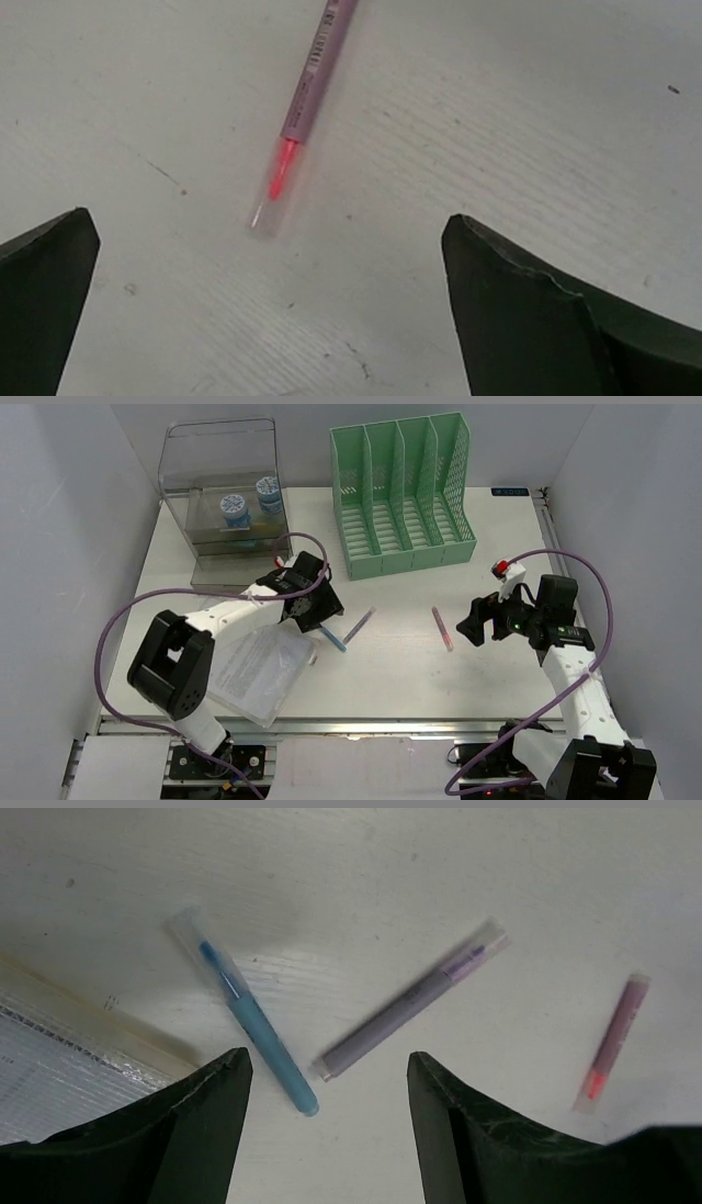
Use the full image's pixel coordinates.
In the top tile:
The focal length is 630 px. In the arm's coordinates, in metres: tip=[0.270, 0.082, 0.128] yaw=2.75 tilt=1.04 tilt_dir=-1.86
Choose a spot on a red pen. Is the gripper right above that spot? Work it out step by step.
Red pen: pixel (312, 92)
Spot straight below the gripper: (330, 236)
Offset right in the picture ≈ -0.006 m
Offset up in the picture ≈ 0.058 m
Picture right, in the arm's axes = (cos(yaw), sin(yaw)) = (cos(2.75), sin(2.75)) = (-0.924, 0.382)
Picture up, in the arm's axes = (-sin(yaw), cos(yaw)) = (-0.382, -0.924)
Move = offset right × picture right + offset up × picture up = -0.006 × (-0.924, 0.382) + 0.058 × (-0.382, -0.924) = (-0.017, -0.056) m
Goal = tip + move = (0.270, 0.082) + (-0.017, -0.056) = (0.253, 0.026) m
Length of the move = √((-0.017)² + (-0.056)²) = 0.059 m
Lined up (within 0.02 m)? 0.059 ≥ 0.02, so no
